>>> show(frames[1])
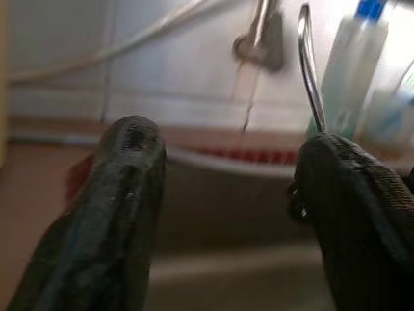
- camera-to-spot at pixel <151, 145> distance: 81 mm
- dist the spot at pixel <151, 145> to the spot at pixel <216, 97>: 434 mm
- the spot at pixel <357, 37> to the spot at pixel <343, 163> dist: 460 mm
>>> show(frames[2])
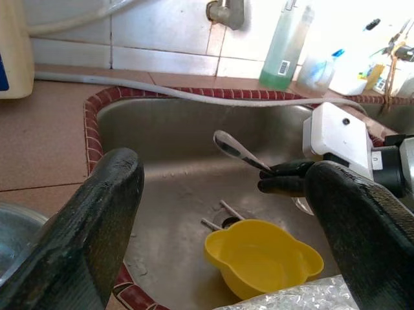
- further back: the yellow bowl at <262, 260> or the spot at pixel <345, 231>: the yellow bowl at <262, 260>
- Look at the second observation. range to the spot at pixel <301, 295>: 133 mm
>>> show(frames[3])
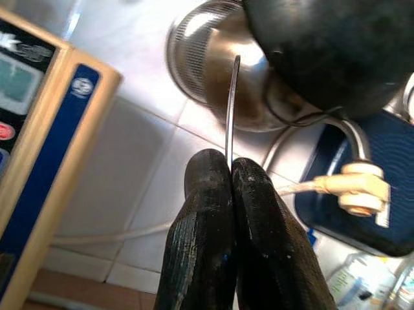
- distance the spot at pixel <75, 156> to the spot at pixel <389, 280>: 661 mm
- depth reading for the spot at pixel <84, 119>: 209 mm
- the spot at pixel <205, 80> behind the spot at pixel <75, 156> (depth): 127 mm
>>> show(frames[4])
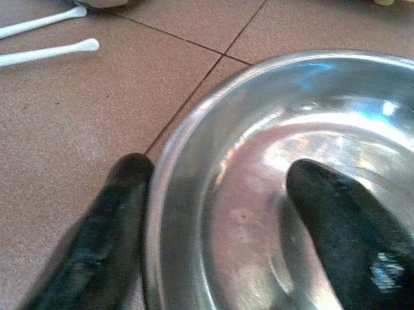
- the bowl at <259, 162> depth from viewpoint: 122 mm
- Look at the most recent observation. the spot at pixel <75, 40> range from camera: 175 mm
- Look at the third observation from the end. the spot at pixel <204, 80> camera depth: 478 mm
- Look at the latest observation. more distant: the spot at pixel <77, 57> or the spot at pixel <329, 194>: the spot at pixel <77, 57>
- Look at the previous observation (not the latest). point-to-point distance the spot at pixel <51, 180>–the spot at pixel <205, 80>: 215 mm
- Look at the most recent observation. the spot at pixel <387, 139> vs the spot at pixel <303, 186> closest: the spot at pixel <303, 186>
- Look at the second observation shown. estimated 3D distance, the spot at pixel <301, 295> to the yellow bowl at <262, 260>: 235 mm
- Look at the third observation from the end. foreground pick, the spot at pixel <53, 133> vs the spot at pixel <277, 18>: the spot at pixel <53, 133>
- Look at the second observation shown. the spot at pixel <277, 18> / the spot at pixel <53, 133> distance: 453 mm
